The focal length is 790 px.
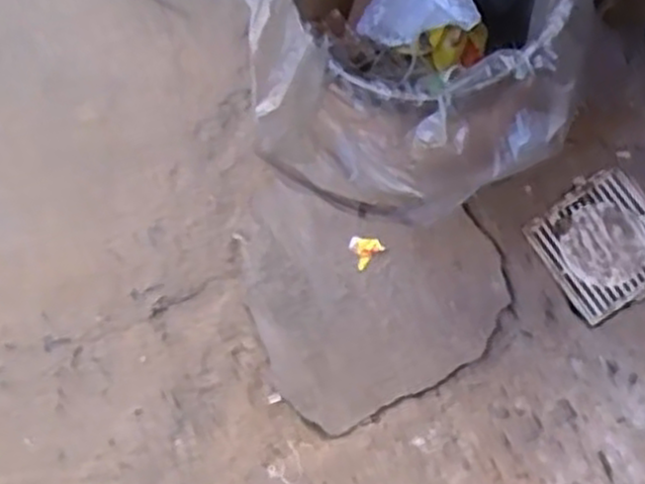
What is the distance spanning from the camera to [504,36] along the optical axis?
3.300 feet

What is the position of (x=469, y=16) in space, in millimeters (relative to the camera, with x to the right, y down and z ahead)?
(162, -249, 865)

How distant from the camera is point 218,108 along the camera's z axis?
1.214m

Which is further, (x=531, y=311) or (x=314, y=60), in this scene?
(x=531, y=311)

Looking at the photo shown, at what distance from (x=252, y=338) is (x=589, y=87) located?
605mm

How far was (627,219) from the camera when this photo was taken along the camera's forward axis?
3.642ft

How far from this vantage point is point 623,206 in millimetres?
1113

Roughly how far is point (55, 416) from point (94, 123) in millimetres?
438

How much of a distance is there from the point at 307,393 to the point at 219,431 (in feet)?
0.453

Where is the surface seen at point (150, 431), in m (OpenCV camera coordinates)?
(-0.247, 0.273, 1.151)

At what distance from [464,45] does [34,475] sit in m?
0.849

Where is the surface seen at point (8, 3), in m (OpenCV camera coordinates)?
(-0.481, -0.366, 1.245)

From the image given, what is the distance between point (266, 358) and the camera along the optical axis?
1.150 meters

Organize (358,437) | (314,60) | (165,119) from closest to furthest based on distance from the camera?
(314,60) < (358,437) < (165,119)

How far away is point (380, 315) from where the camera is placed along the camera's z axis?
1126mm

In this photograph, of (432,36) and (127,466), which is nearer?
(432,36)

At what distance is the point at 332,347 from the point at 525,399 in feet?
0.917

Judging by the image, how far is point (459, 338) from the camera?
1107 mm

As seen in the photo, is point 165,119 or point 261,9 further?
point 165,119

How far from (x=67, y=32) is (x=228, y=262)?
0.435 metres

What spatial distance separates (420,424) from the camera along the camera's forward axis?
1.088 m

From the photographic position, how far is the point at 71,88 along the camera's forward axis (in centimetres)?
122.7

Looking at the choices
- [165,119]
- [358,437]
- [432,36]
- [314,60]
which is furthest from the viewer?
[165,119]
